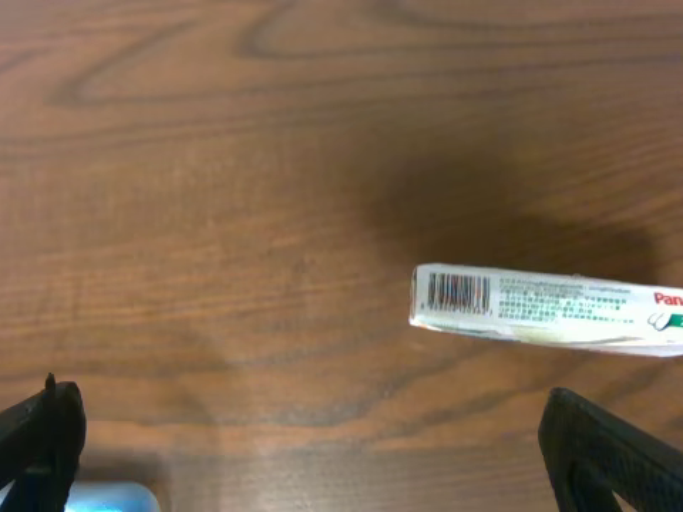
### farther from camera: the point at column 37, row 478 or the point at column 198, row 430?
the point at column 198, row 430

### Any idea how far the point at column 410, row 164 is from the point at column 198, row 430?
193 millimetres

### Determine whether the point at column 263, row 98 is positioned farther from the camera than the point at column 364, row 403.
yes

